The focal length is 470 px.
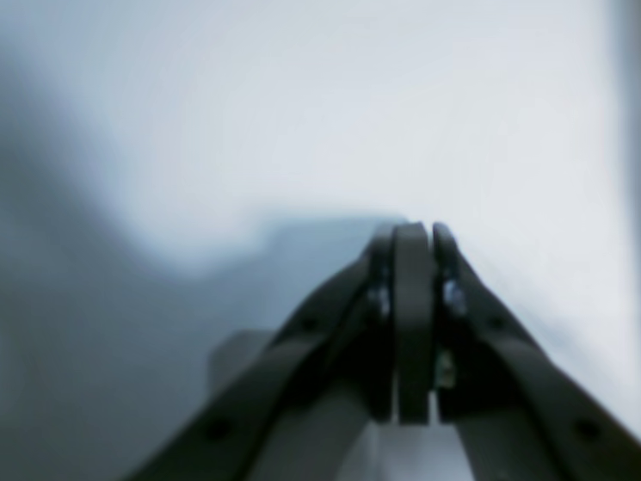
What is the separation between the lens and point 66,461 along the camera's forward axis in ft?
0.470

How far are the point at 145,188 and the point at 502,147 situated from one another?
0.322ft

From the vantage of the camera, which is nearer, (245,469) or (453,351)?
(245,469)

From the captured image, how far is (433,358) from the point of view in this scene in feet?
0.301

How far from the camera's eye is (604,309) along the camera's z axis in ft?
0.374

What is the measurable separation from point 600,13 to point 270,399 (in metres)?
0.125

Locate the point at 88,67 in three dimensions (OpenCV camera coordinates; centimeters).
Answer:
(-6.2, -4.7, 14.3)

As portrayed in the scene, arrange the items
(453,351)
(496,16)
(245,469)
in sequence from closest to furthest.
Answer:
(245,469) < (453,351) < (496,16)

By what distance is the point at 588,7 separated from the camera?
0.379 ft

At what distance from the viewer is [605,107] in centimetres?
11.4

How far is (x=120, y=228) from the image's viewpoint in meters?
0.141

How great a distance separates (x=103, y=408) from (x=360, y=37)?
0.408 ft

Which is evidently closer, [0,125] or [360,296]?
[360,296]

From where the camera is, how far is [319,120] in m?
0.130

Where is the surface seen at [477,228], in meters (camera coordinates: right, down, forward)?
(0.043, -0.003, 0.121)

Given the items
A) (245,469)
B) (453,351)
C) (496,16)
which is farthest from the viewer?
(496,16)

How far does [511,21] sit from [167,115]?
9.7 cm

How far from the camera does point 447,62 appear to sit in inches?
4.87

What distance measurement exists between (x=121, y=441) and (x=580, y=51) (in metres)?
0.164

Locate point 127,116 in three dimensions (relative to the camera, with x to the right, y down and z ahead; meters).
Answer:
(-0.051, -0.034, 0.141)

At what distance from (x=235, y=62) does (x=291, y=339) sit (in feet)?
0.282

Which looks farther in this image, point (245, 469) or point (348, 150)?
point (348, 150)

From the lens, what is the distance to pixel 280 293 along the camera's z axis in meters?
0.131
